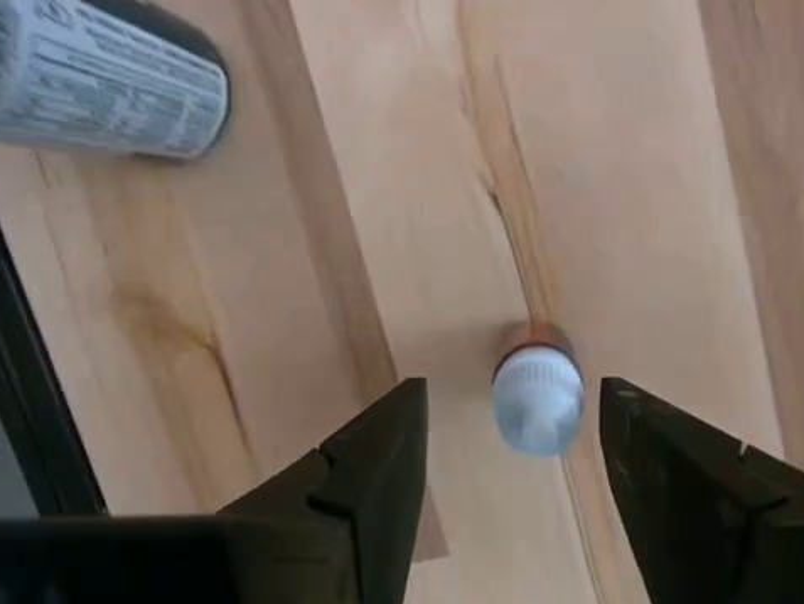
Input: Quick check: the small bottle at <538, 377> or the label, which is closer to the claw? Answer in a sentence.
Output: Pretty sure it's the small bottle.
